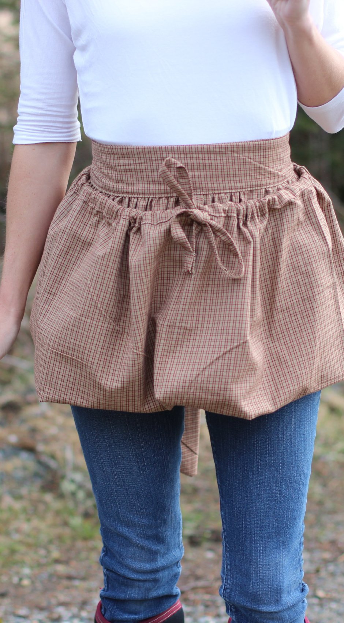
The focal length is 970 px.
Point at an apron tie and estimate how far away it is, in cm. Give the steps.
Pixel: (197, 221)
Edges: (163, 161), (234, 278)
Size in pixels = sqrt((234 - 163)^2 + (278 - 161)^2) = 137 px
Physical size ≈ 20.0 cm
Depth = focal length * physical size / size in pixels = 970 * 20.0 / 137 = 141.6 cm
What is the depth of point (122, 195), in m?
1.49
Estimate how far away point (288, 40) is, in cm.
142.7
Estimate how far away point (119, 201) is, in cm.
149.3
